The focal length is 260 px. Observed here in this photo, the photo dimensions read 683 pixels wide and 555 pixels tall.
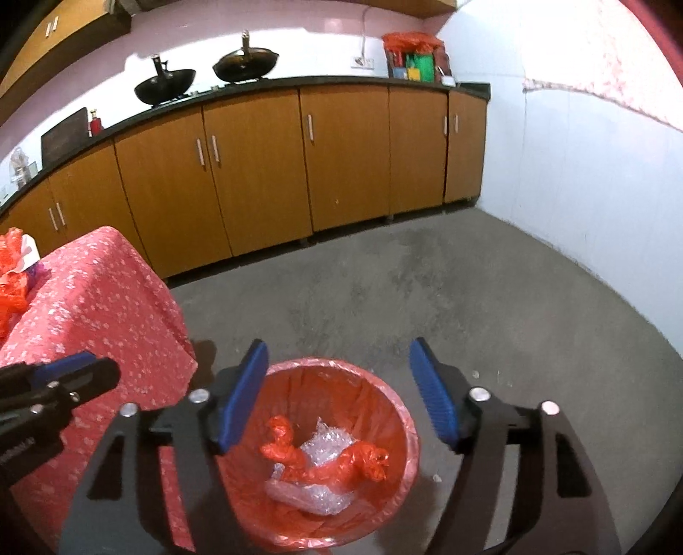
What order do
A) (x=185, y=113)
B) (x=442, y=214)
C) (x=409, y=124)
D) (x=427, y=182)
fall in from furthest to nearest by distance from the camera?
(x=442, y=214) > (x=427, y=182) > (x=409, y=124) > (x=185, y=113)

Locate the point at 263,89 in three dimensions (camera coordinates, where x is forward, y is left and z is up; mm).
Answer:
(775, 291, 718)

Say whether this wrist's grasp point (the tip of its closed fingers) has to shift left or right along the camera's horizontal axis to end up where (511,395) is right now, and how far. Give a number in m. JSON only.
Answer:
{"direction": "right", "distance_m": 0.462}

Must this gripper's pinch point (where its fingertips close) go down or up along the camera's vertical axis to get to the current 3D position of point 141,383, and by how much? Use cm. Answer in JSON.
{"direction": "down", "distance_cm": 12.3}

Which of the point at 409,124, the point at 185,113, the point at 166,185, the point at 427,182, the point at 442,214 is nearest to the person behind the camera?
the point at 185,113

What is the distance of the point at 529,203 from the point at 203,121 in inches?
66.12

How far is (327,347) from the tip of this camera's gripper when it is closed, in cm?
65.5

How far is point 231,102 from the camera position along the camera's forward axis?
2.470 ft

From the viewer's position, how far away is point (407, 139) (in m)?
1.126

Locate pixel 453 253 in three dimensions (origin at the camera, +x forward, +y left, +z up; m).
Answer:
(1.126, -0.523, 0.118)

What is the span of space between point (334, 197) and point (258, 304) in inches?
22.86

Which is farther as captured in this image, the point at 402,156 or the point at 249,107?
the point at 402,156

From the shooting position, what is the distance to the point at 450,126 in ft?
3.813

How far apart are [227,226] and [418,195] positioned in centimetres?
98.8

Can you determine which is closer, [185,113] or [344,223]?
[185,113]

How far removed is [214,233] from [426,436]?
104.9 centimetres

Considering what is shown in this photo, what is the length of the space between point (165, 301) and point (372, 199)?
1.020m

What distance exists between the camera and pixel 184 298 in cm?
98.4

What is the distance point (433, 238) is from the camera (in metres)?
1.250

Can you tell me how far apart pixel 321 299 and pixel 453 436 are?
88.2cm

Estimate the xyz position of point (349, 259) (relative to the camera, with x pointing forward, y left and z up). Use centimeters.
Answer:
(113.4, -4.3, 8.3)

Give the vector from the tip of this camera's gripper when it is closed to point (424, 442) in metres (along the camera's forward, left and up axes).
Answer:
(0.367, -0.192, -0.339)

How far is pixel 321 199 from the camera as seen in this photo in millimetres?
1133

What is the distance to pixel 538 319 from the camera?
74.7 centimetres

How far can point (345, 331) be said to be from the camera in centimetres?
80.8

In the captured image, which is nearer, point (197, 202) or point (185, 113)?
point (185, 113)

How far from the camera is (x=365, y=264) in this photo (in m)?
1.092
